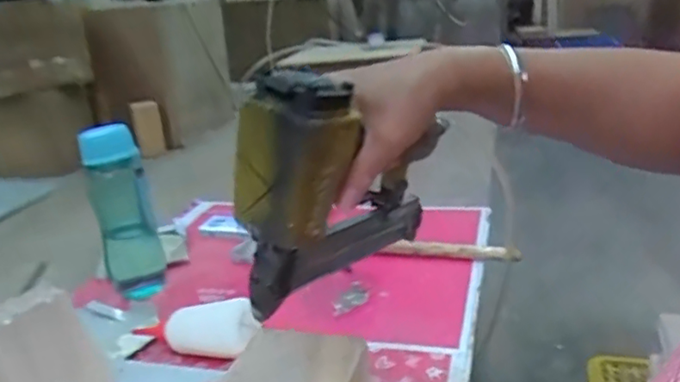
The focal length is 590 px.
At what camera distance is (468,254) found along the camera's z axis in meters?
0.82

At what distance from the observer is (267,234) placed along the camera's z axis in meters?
0.37

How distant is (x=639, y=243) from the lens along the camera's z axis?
7.707 feet

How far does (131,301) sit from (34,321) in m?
0.23

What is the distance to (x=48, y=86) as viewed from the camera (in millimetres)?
1451

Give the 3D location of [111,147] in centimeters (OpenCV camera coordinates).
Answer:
(-29.3, -5.6, 75.3)

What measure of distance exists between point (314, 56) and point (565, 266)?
47.55 inches

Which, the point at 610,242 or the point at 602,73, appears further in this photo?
the point at 610,242

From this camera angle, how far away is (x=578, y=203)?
2308 millimetres

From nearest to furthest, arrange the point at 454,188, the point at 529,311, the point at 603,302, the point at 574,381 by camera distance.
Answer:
the point at 454,188
the point at 574,381
the point at 529,311
the point at 603,302

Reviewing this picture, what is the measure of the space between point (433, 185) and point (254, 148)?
72.3 cm

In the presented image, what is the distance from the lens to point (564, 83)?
42.9 centimetres

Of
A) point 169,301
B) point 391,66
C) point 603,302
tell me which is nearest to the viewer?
point 391,66

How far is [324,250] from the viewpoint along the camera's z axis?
1.420ft

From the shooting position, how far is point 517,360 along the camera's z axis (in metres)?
1.77

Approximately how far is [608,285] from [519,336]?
1.967ft

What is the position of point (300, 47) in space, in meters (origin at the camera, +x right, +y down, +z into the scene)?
(-0.111, -0.406, 1.671)

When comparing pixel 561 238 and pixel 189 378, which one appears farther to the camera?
pixel 561 238

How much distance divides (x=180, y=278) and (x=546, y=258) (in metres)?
1.55

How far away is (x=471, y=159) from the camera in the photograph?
1090 mm

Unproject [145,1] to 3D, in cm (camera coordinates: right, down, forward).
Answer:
(-48.1, -46.9, 145.6)

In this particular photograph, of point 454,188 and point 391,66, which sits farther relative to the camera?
point 454,188

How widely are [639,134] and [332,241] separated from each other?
0.763 ft
